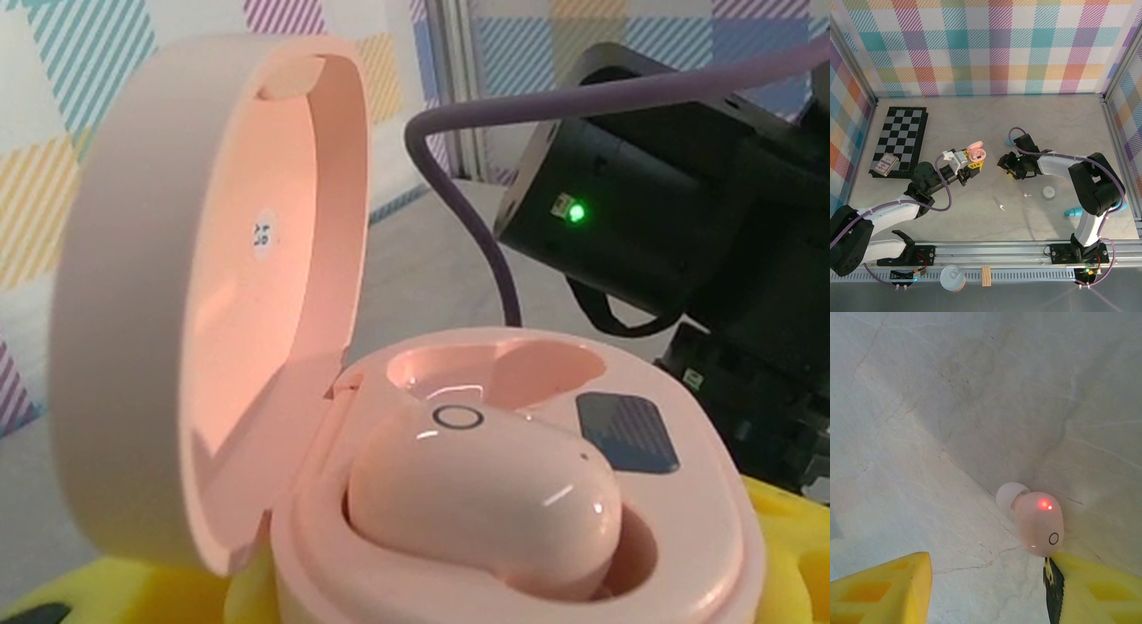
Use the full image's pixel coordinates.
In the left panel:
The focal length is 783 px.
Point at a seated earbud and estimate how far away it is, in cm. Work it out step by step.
Pixel: (485, 491)
Edge pixels: (358, 451), (618, 532)
Size in pixels = √((618 - 358)² + (532 - 451)²) = 272 px
Actual size ≈ 2.1 cm
Distance = focal length · actual size / size in pixels = 783 · 2.1 / 272 = 6.0 cm
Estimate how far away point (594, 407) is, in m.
0.078
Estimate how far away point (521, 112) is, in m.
0.198
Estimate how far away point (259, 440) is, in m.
0.076
